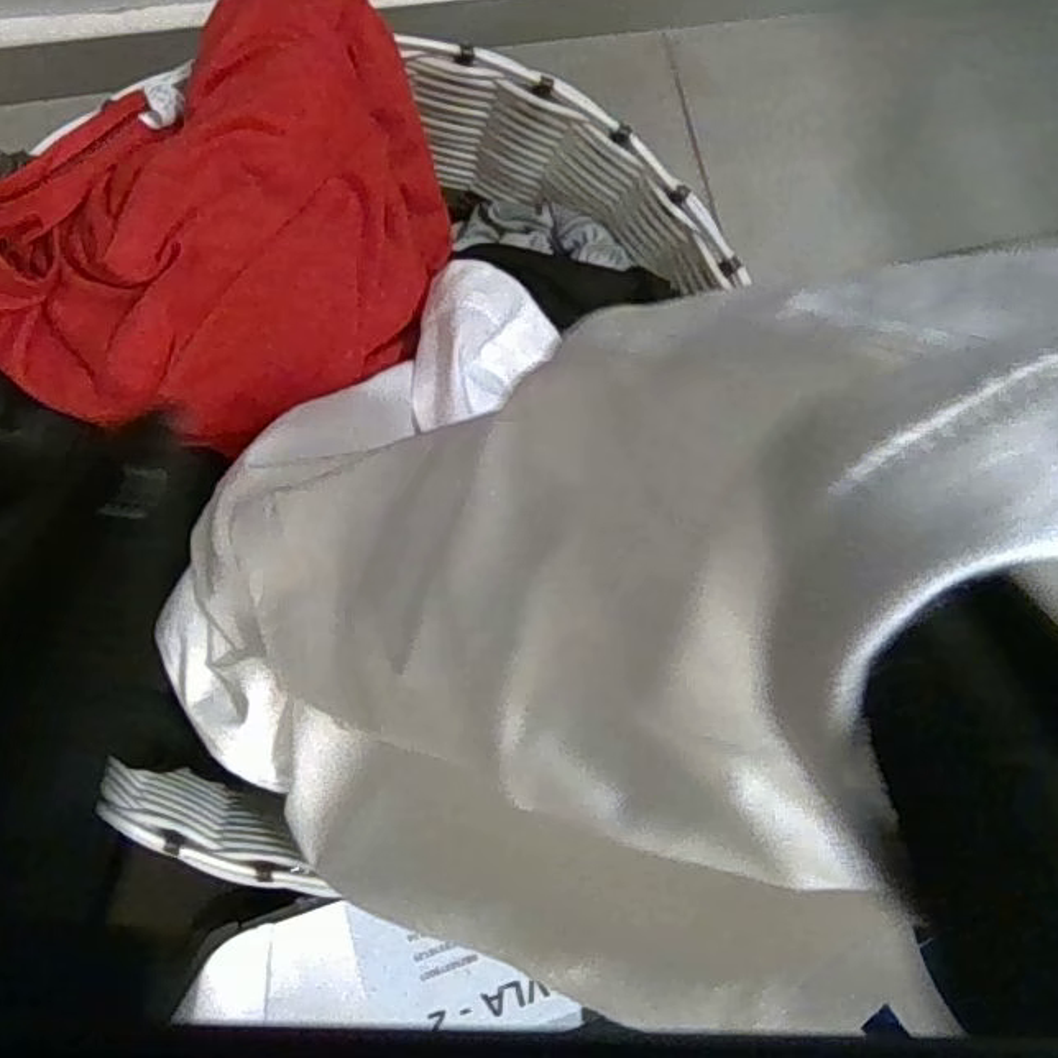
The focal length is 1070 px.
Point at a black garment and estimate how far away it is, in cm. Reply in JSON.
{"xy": [572, 288], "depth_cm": 49.8}
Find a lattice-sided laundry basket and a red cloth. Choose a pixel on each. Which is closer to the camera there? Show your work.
Lattice-sided laundry basket: at (529, 143), depth ~ 50.5 cm
Red cloth: at (201, 258), depth ~ 40.7 cm
Comparison: 40.7 < 50.5
Closer: red cloth
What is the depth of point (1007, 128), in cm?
99.2
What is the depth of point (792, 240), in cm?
91.3
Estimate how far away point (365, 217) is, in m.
0.418
